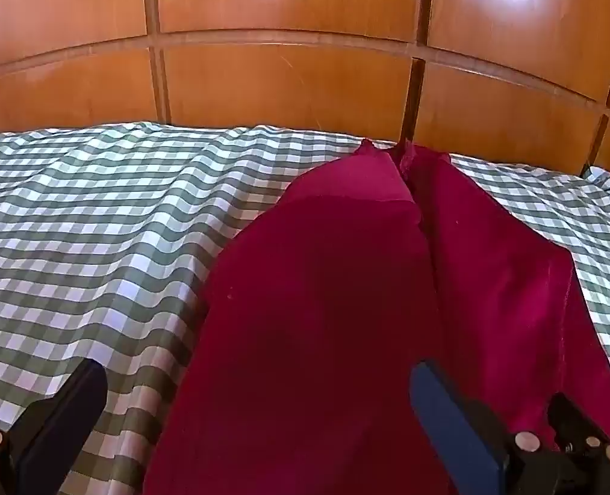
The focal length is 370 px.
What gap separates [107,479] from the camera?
5.88 inches

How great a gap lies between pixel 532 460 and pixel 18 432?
0.110 metres

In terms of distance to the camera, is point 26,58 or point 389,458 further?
point 26,58

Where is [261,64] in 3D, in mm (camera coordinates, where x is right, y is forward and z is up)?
(-57, 498, 271)

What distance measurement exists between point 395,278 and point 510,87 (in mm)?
472

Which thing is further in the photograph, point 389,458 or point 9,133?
point 9,133

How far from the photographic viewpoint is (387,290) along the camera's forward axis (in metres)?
0.208

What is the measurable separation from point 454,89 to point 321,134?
0.744 ft

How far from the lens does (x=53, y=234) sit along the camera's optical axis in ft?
1.025

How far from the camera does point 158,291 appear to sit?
0.861ft

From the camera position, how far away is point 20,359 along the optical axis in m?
0.199

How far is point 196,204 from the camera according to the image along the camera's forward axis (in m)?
0.352

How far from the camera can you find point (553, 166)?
0.560 m

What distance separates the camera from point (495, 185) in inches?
17.35

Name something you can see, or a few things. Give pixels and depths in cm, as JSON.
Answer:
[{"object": "green-and-white checked bed", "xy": [16, 249], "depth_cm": 29.1}, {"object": "dark red garment", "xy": [316, 339], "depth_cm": 18.0}, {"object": "wooden wardrobe", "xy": [286, 9], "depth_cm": 44.5}]

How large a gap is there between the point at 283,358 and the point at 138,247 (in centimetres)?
17.6

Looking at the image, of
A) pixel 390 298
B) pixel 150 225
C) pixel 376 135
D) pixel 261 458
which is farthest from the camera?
pixel 376 135

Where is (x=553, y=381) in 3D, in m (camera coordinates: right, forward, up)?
(0.176, 0.203, -0.088)
